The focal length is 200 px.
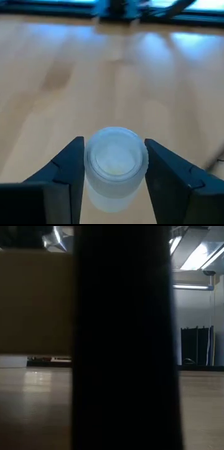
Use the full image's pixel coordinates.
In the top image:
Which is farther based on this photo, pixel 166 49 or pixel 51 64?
pixel 166 49

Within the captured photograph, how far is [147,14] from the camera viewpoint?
1.820 feet

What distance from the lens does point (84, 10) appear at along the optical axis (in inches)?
22.26

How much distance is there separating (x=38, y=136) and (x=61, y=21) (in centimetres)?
38.8

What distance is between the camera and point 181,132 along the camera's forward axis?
31.9 centimetres

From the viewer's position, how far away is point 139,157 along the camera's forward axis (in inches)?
3.70

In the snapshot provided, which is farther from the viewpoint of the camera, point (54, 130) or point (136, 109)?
point (136, 109)

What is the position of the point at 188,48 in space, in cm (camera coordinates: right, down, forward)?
(17.9, -14.9, 48.6)

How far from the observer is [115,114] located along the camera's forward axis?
0.34m

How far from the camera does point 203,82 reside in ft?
1.32

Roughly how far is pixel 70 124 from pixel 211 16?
51.5 centimetres

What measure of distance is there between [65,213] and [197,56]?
1.598 feet

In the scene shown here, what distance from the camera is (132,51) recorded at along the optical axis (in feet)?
1.53

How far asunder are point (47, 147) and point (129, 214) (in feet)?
0.47

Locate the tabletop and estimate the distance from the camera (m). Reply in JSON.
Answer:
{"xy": [23, 93], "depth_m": 0.357}

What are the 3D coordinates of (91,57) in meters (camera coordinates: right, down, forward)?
(-0.046, -0.122, 0.444)

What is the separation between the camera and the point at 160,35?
52.5 cm

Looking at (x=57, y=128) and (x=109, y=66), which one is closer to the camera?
(x=57, y=128)
